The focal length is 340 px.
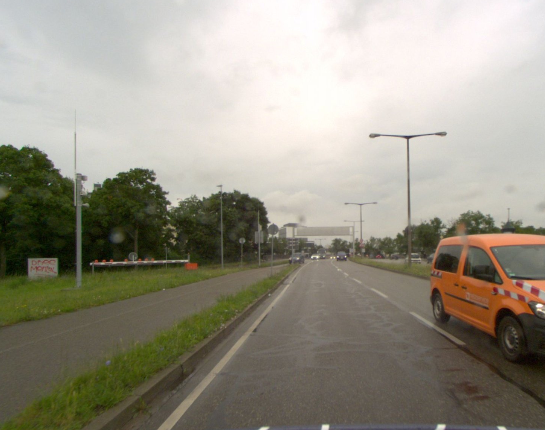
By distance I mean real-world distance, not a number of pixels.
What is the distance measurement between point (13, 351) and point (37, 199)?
3249 centimetres

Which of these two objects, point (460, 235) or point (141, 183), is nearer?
point (141, 183)

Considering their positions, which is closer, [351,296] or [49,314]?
[49,314]

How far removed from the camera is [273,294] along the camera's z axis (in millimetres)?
14058

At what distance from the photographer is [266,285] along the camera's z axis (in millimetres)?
14492

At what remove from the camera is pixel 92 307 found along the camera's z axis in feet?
33.1

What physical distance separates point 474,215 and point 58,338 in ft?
240

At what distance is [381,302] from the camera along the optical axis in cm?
1066

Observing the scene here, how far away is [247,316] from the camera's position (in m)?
8.84

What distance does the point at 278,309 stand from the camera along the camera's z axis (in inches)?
401

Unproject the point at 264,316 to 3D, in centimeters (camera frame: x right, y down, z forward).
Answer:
(-15, 275, 916)

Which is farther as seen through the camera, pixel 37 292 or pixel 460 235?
pixel 460 235

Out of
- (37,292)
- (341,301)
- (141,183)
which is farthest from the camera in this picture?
(141,183)

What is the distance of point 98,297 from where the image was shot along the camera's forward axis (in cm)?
1273

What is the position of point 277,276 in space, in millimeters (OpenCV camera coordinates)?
(429, 3444, 18924)

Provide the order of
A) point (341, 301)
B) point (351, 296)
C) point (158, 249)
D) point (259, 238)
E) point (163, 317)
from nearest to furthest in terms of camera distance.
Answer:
1. point (163, 317)
2. point (341, 301)
3. point (351, 296)
4. point (158, 249)
5. point (259, 238)

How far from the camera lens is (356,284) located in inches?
663

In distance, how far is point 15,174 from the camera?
34.8 m

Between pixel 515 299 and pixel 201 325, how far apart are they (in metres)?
5.46

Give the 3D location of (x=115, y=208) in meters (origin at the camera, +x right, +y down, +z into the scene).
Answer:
(-15.47, -0.40, 38.35)

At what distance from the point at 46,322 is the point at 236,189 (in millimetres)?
53430

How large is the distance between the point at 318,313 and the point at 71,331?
5519mm

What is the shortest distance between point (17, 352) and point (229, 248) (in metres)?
47.0
